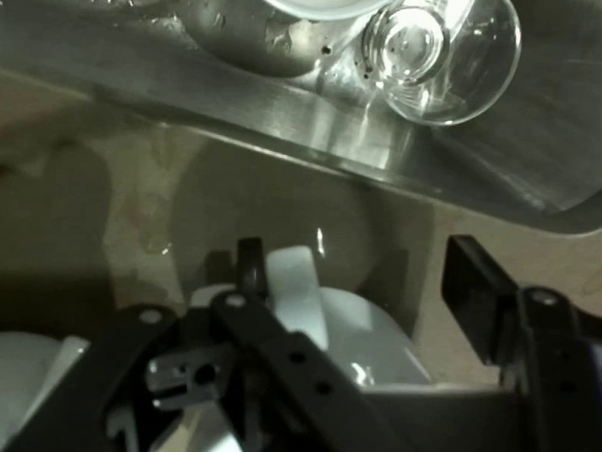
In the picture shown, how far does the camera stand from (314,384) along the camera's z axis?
0.293ft

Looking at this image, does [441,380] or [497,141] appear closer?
[441,380]

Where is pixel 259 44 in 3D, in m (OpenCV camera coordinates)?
(-0.027, -0.115, 0.342)

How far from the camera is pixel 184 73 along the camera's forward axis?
0.330 m

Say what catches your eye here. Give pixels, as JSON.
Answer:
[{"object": "white mug", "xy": [372, 335]}, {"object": "clear glass", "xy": [449, 52]}]

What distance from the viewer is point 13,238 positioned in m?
0.184

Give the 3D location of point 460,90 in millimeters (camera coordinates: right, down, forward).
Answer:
(93, -79, 325)

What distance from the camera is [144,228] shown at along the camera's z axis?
188mm

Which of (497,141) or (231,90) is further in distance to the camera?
(231,90)

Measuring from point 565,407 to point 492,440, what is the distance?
0.012 meters

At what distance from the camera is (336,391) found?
0.087m

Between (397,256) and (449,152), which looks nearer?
(397,256)

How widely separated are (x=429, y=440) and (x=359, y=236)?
11.5 centimetres

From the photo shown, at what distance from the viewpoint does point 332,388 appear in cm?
8.8

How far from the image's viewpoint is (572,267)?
210 mm

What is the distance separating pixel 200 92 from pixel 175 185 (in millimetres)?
167

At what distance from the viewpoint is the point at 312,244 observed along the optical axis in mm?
197

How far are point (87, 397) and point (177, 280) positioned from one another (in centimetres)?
10.7
